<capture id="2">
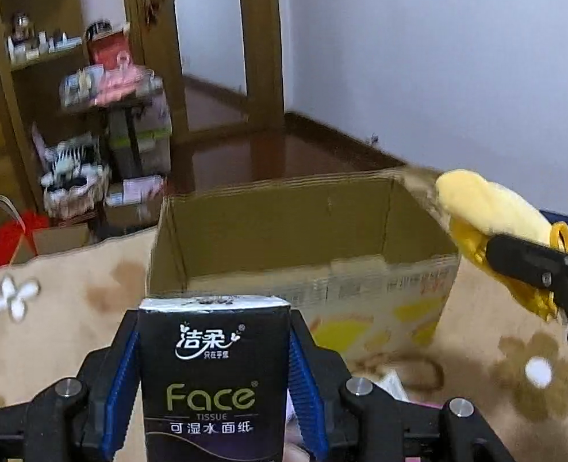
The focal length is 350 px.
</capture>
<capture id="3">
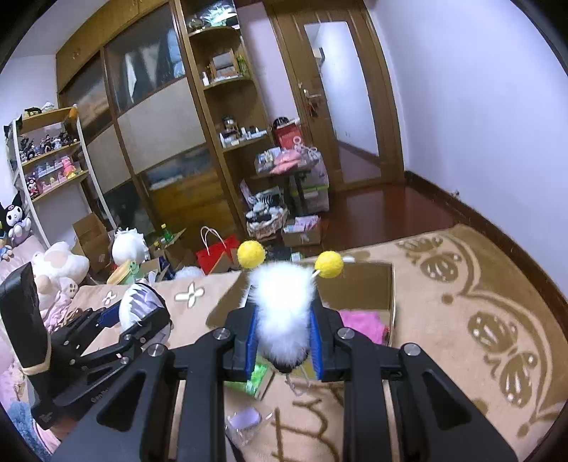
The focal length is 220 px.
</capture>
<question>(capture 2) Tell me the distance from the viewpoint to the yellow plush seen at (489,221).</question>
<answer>Roughly 0.154 metres.</answer>
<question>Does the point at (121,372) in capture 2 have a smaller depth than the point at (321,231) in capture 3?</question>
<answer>Yes.</answer>
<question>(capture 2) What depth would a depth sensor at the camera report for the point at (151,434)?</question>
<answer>Roughly 0.090 metres.</answer>
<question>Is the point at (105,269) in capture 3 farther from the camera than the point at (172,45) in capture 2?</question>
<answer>No.</answer>
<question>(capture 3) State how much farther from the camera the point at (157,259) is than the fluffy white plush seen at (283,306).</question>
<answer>Roughly 0.959 metres.</answer>
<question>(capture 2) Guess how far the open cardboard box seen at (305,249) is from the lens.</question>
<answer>Roughly 0.396 metres.</answer>
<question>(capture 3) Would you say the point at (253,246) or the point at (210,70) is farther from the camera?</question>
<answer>The point at (210,70).</answer>
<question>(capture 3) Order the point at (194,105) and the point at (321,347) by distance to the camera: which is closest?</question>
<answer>The point at (321,347).</answer>
